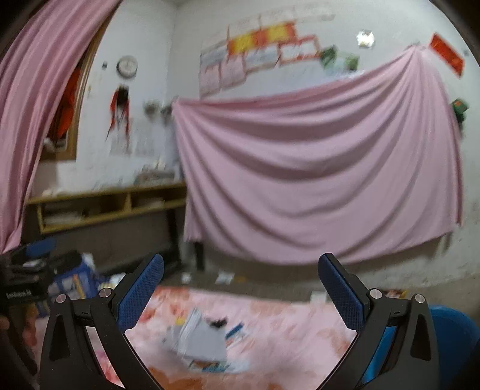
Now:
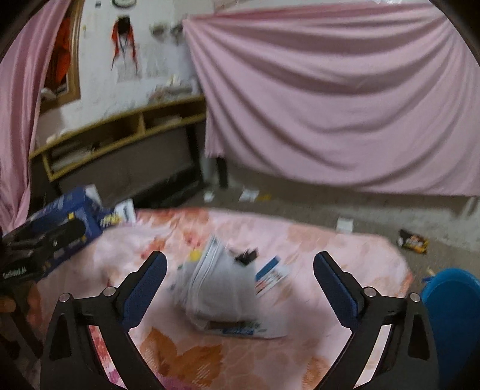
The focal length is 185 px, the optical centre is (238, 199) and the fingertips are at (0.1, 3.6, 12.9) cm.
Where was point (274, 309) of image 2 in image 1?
[239, 356]
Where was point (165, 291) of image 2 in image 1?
[158, 343]
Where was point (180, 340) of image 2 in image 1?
[171, 374]
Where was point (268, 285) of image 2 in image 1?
[235, 341]
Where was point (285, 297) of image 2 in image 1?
[248, 349]
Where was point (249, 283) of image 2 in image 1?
[221, 338]
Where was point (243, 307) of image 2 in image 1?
[216, 353]
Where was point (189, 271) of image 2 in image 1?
[177, 331]
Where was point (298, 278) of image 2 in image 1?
[257, 337]
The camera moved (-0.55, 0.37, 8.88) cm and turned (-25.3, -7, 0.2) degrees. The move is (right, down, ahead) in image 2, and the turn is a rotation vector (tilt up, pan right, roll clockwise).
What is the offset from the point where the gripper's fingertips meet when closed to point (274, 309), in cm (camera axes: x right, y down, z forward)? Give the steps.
Match in image 1: (239, 356)
Lens distortion: too large to triangulate
Depth by eye: about 14.9 cm
Right of the camera: about 3.4 cm
Down from the camera: about 10.2 cm
From the fingertips = (right, down, depth) - fingertips = (3.4, 10.2, 14.9) - (0.1, 3.6, 12.9) = (3.3, 6.6, 2.0) cm
Is that point where the fingertips would close? no
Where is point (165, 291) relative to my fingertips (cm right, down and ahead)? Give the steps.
Match in image 1: (158, 343)
Lens distortion: too large to triangulate
Depth by eye: about 16.9 cm
Right of the camera: about -7.8 cm
Down from the camera: about 9.8 cm
From the fingertips = (right, down, depth) - fingertips = (-7.8, 9.8, 16.9) - (0.1, 3.6, 12.9) = (-7.9, 6.2, 4.0) cm
Is that point where the fingertips would close? no
